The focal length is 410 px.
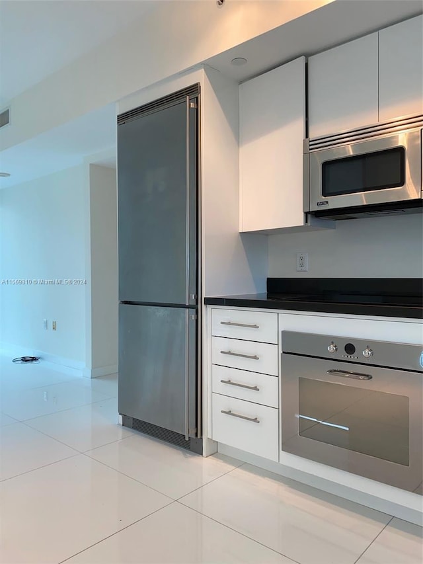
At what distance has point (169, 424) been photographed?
2.42m

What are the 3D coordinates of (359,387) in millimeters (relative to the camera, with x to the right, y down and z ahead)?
(615, 440, 1711)

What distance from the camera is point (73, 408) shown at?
3.20 meters

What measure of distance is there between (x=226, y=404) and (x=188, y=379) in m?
0.26

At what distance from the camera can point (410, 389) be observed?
1574 millimetres

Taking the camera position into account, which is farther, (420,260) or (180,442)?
(180,442)

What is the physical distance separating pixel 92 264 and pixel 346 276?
2.70m

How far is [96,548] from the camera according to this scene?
60.5 inches

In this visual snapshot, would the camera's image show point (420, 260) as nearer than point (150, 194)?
Yes

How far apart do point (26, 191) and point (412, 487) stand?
5200mm

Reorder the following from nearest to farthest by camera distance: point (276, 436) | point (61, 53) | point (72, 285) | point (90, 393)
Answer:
point (276, 436) → point (61, 53) → point (90, 393) → point (72, 285)

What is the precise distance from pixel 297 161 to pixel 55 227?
3396 millimetres

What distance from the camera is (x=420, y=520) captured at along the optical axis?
164 cm

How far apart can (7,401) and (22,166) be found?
2557mm

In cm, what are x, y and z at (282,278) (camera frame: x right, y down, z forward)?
(46, -3, 267)

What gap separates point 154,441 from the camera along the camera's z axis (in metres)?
2.54

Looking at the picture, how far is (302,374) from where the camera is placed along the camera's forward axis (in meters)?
1.90

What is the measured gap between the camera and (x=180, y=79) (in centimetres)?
238

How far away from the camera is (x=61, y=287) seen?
15.3 ft

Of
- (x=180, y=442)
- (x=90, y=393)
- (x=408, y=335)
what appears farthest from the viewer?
(x=90, y=393)

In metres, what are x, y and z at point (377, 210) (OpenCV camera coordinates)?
(0.82, -0.35, 2.02)

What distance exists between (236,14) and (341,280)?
1510mm

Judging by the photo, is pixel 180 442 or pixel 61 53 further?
pixel 61 53
